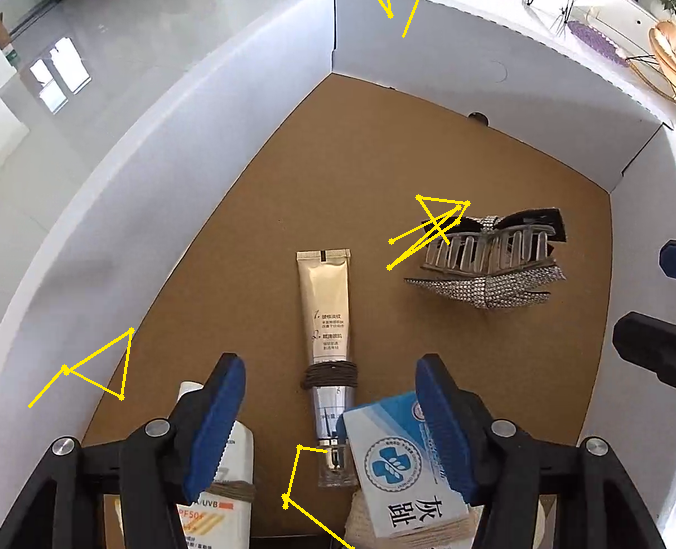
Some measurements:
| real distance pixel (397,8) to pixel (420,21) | 2 cm |
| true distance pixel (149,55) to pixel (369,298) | 198 cm |
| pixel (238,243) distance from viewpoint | 22 cm |
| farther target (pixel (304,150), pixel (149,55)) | Pixel (149,55) |
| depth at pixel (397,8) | 20 cm |
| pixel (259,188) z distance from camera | 23 cm |
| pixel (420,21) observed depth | 21 cm |
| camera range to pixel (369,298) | 20 cm |
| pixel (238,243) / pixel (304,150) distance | 9 cm |
